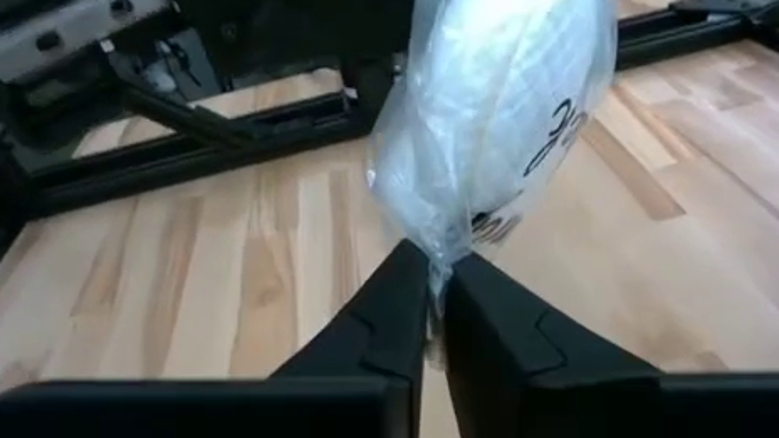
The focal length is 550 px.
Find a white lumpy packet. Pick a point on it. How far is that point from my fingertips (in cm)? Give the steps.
Where the fingertips would meet: at (441, 269), depth: about 10.9 cm
White lumpy packet: at (497, 94), depth: about 10.2 cm
Forward = object depth - fingertip depth = 10.2 - 10.9 = -0.7 cm
Right of the fingertips: about 1.0 cm
Down from the fingertips: about -3.4 cm
Total distance = sqrt(forward^2 + right^2 + down^2) = sqrt((-0.7)^2 + 1.0^2 + (-3.4)^2) = 3.6 cm
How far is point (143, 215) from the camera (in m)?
0.492
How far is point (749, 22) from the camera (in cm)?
50.8
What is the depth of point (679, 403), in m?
0.034
